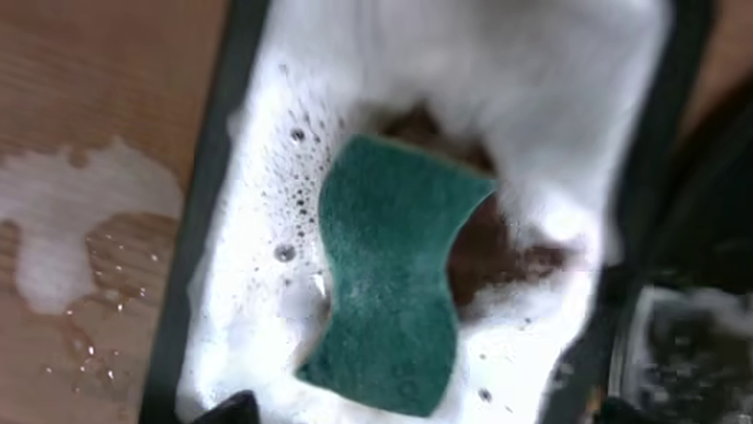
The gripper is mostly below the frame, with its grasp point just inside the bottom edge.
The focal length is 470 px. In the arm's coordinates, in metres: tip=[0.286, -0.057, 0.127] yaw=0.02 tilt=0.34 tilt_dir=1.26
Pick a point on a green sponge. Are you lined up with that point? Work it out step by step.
Green sponge: pixel (388, 276)
Spot straight below the gripper: (397, 297)
Error right in the picture ≈ -0.004 m
Error up in the picture ≈ 0.009 m
Picture right, in the arm's axes = (cos(yaw), sin(yaw)) = (cos(0.02), sin(0.02)) = (1.000, 0.020)
Picture up, in the arm's axes = (-sin(yaw), cos(yaw)) = (-0.020, 1.000)
Move = error right × picture right + error up × picture up = -0.004 × (1.000, 0.020) + 0.009 × (-0.020, 1.000) = (-0.004, 0.009) m
Target = tip + move = (0.286, -0.057) + (-0.004, 0.009) = (0.282, -0.048) m
Length of the move = √((-0.004)² + 0.009²) = 0.010 m
Lined up (within 0.02 m)? 0.010 < 0.02, so yes
